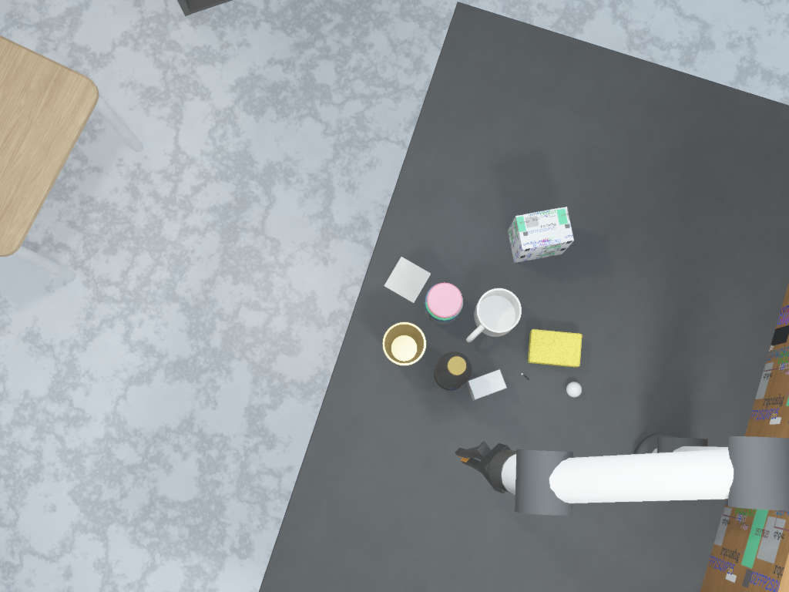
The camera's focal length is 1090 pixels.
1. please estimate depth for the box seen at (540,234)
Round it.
1.9 meters.
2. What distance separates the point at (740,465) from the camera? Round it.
1.4 meters.
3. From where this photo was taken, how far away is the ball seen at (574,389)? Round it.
2.0 meters.
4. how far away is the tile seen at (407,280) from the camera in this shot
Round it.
2.0 meters.
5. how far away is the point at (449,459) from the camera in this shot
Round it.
2.0 meters.
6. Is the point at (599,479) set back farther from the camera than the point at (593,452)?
No.
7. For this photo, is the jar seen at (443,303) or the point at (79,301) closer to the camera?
The jar seen at (443,303).
